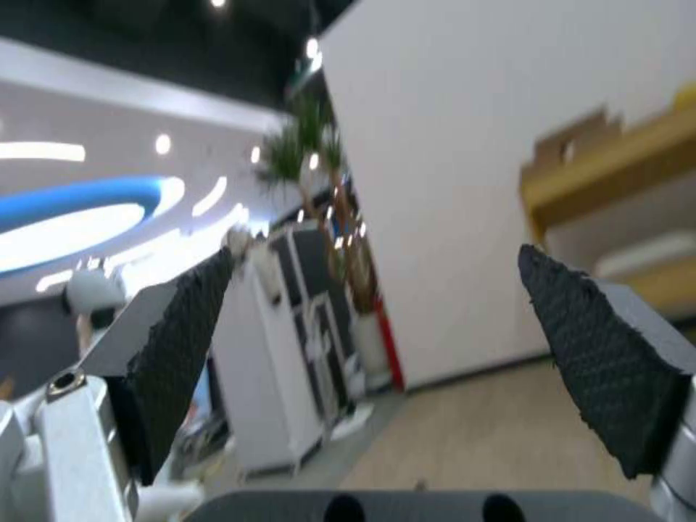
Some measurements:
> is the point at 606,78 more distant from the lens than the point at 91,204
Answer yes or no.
No.
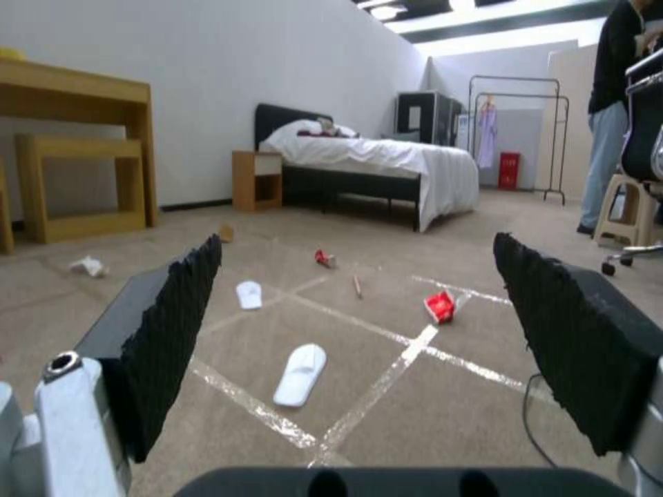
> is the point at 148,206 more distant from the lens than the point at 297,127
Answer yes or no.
No.
